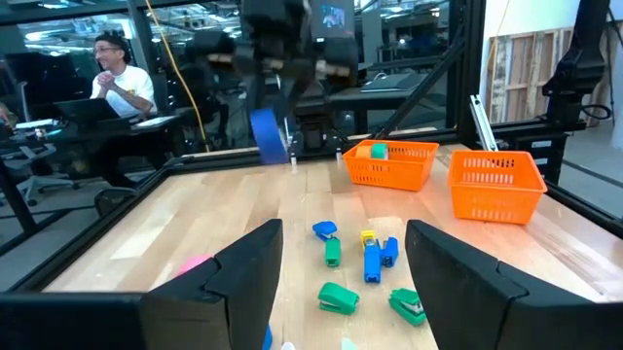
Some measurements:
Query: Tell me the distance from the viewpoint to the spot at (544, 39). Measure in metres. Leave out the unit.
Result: 2.895
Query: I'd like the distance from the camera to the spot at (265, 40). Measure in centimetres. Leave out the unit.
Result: 34.8
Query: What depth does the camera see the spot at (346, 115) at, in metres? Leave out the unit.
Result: 1.363
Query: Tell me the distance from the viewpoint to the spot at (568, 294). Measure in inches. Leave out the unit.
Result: 2.4
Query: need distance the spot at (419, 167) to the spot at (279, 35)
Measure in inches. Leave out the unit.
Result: 12.4
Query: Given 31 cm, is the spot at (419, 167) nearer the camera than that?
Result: no
